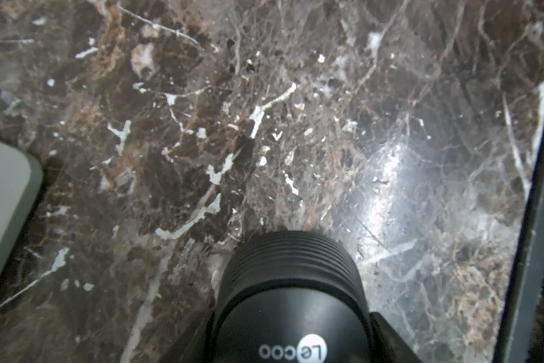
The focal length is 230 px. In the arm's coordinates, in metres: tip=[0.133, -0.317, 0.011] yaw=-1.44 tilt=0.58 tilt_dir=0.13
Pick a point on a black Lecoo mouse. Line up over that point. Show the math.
Black Lecoo mouse: at (290, 310)
Going straight down, the gripper lands at: (289, 324)
Offset right in the picture ≈ 0.000 m
Offset up in the picture ≈ 0.014 m
Picture right, in the arm's axes = (cos(yaw), sin(yaw)) = (cos(-1.44), sin(-1.44)) = (0.130, -0.991)
Picture up, in the arm's axes = (-sin(yaw), cos(yaw)) = (0.991, 0.130)
Move = offset right * picture right + offset up * picture up = 0.000 * (0.130, -0.991) + 0.014 * (0.991, 0.130) = (0.014, 0.002) m
Goal = tip + move = (0.133, -0.317) + (0.014, 0.002) = (0.147, -0.315) m
Distance to move = sqrt(0.014^2 + 0.002^2) = 0.014 m
Lined up before the move (within 0.02 m)? 0.014 < 0.02, so yes
